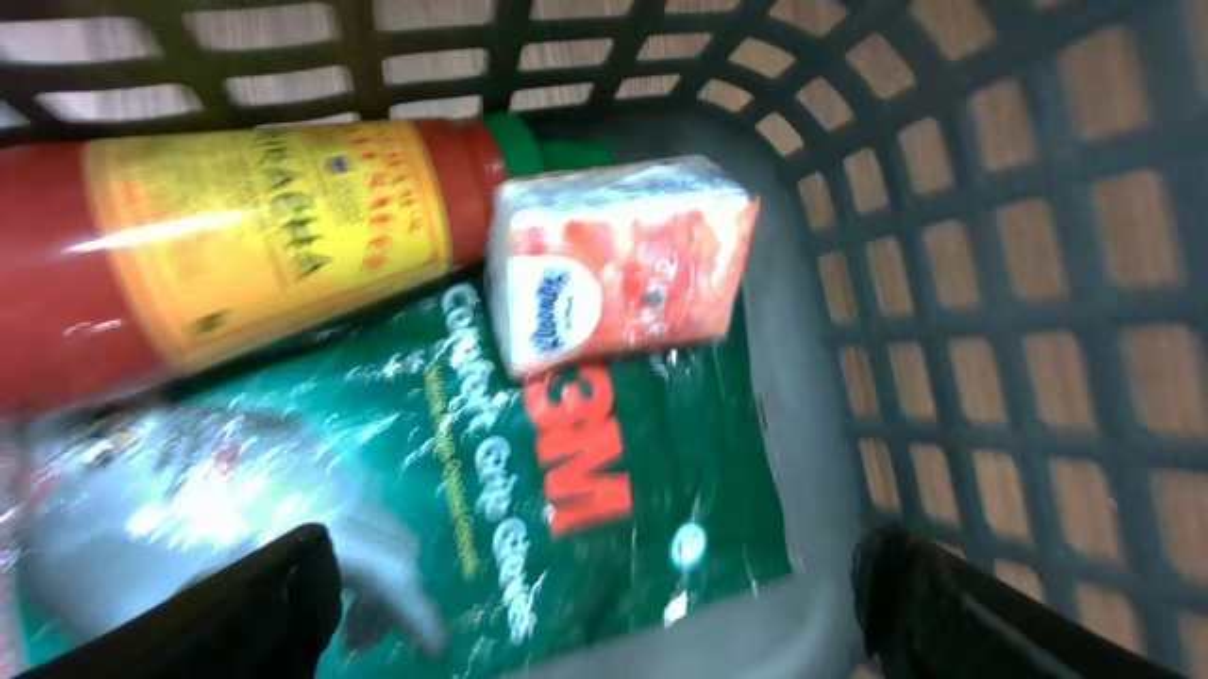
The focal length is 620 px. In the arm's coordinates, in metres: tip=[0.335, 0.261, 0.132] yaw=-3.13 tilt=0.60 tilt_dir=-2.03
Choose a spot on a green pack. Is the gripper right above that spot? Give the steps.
Green pack: at (576, 487)
Spot straight below the gripper: (506, 468)
Gap right in the image: about 0.023 m
Gap up in the image: about -0.007 m
Image right, in the arm's axes = (cos(yaw), sin(yaw)) = (cos(-3.13), sin(-3.13)) = (-1.000, -0.012)
Image up, in the arm's axes = (-sin(yaw), cos(yaw)) = (0.012, -1.000)
Move = gap right * image right + gap up * image up = 0.023 * (-1.000, -0.012) + (-0.007) * (0.012, -1.000) = (-0.023, 0.007) m
Goal = tip + move = (0.335, 0.261) + (-0.023, 0.007) = (0.312, 0.268) m
Length of the move = sqrt((-0.023)^2 + 0.007^2) = 0.024 m
Lined up (within 0.02 m)? 0.024 >= 0.02, so no
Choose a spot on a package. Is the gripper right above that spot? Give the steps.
Package: at (618, 244)
Spot straight below the gripper: (506, 468)
Gap right in the image: about 0.022 m
Gap up in the image: about 0.064 m
Image right, in the arm's axes = (cos(yaw), sin(yaw)) = (cos(-3.13), sin(-3.13)) = (-1.000, -0.012)
Image up, in the arm's axes = (-sin(yaw), cos(yaw)) = (0.012, -1.000)
Move = gap right * image right + gap up * image up = 0.022 * (-1.000, -0.012) + 0.064 * (0.012, -1.000) = (-0.021, -0.064) m
Goal = tip + move = (0.335, 0.261) + (-0.021, -0.064) = (0.314, 0.197) m
Length of the move = sqrt((-0.021)^2 + (-0.064)^2) = 0.067 m
Lined up (within 0.02 m)? 0.067 >= 0.02, so no
